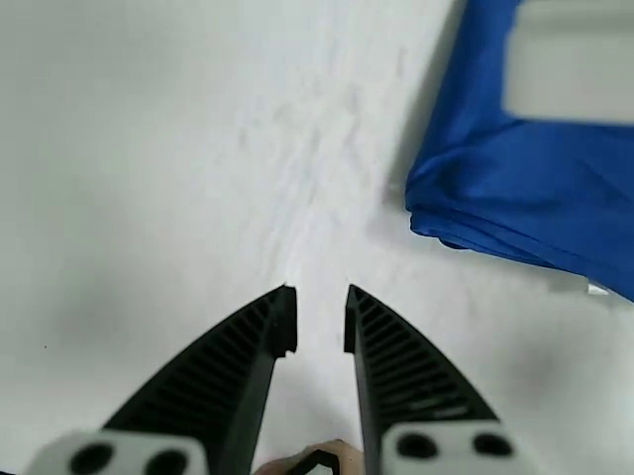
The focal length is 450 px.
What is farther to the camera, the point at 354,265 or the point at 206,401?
the point at 354,265

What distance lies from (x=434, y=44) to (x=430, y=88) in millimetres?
23

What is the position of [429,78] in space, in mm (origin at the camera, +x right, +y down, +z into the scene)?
(61, -87, 245)

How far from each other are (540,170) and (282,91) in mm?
147

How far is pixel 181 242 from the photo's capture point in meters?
0.26

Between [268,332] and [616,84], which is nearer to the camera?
[268,332]

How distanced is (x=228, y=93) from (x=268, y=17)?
0.05 m

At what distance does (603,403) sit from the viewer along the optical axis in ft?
0.89

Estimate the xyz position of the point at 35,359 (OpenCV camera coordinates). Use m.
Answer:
(-0.173, 0.075, 0.276)

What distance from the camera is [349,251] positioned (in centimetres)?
26.0

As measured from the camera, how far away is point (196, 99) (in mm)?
250

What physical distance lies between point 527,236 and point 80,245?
0.820 feet

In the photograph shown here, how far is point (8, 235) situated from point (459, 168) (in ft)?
0.85

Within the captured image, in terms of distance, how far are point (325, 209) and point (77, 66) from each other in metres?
0.16

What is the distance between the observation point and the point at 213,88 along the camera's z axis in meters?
0.25

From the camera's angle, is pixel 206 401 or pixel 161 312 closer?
pixel 206 401

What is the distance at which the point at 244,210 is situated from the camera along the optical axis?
25.8cm

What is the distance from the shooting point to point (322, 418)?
0.28m

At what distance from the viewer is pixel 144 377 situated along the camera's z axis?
275mm

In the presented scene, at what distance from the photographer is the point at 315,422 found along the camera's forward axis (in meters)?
0.28

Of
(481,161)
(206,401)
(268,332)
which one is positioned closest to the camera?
(206,401)

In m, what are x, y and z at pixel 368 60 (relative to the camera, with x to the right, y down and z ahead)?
(0.028, -0.097, 0.244)

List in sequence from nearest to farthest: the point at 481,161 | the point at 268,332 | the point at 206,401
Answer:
the point at 206,401 → the point at 268,332 → the point at 481,161
